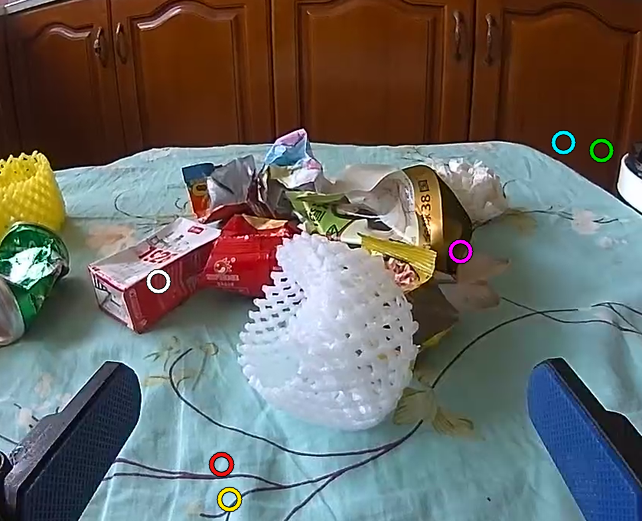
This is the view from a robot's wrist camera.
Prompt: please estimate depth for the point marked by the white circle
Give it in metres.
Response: 0.266 meters

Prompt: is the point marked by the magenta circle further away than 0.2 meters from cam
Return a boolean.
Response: true

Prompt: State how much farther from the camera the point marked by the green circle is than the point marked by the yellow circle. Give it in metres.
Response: 0.777 meters

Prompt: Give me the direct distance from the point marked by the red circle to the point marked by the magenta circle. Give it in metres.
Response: 0.171 meters

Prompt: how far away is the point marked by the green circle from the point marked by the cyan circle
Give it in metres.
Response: 0.102 meters

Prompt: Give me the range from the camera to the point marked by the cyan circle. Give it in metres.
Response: 0.959 meters

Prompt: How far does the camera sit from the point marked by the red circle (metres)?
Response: 0.182 meters

